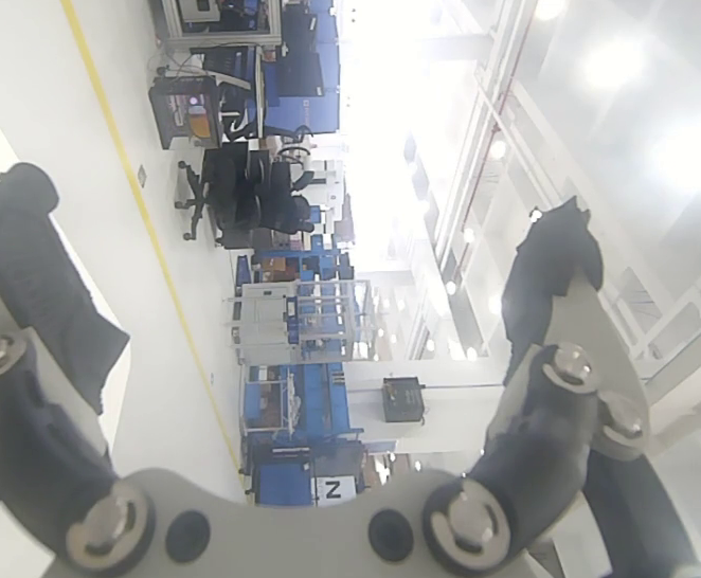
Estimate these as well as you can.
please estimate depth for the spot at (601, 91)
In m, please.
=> about 5.48 m
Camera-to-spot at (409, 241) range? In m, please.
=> about 8.27 m
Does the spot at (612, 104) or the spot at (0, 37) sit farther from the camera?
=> the spot at (612, 104)
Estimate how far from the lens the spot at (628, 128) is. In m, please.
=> about 5.35 m
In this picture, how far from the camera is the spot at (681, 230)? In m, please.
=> about 5.28 m
